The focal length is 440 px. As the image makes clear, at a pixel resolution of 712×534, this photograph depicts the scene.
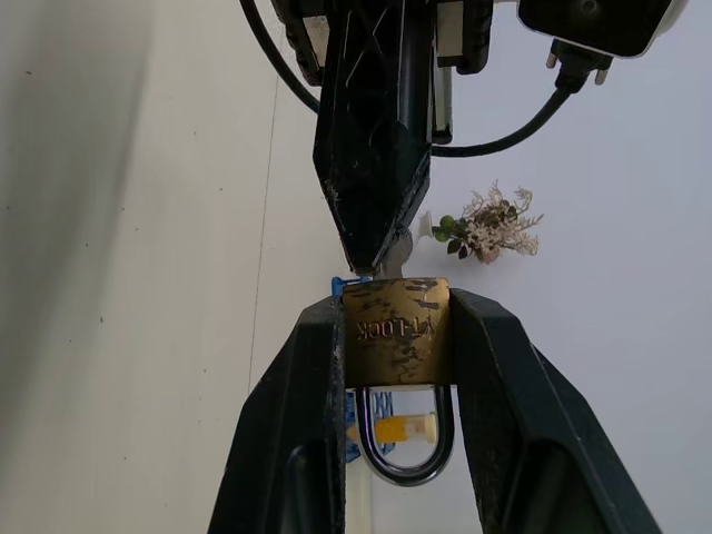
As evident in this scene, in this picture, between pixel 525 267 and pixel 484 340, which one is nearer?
pixel 484 340

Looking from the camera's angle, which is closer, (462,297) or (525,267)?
(462,297)

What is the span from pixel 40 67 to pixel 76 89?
1.9 centimetres

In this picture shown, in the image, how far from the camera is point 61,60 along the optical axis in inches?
8.11

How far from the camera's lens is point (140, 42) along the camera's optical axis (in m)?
0.264

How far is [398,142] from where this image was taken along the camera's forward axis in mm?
94

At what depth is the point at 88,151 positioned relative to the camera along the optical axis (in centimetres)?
21.5

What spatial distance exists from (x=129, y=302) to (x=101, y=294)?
0.019 m

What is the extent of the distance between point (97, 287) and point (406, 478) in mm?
181

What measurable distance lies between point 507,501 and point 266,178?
398mm

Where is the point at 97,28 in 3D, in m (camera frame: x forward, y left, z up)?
(0.231, 0.137, 0.127)

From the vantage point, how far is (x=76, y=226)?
0.202m

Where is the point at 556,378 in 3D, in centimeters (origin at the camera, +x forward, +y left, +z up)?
(6.7, -3.2, -1.8)

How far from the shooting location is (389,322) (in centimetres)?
9.1

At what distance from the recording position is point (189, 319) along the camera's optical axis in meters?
0.277

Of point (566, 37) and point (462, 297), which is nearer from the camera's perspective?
point (462, 297)

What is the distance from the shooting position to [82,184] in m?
0.209

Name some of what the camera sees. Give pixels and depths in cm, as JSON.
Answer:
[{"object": "brass padlock", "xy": [395, 332], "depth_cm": 9.1}, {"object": "silver shackle", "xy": [409, 476], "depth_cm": 9.7}]
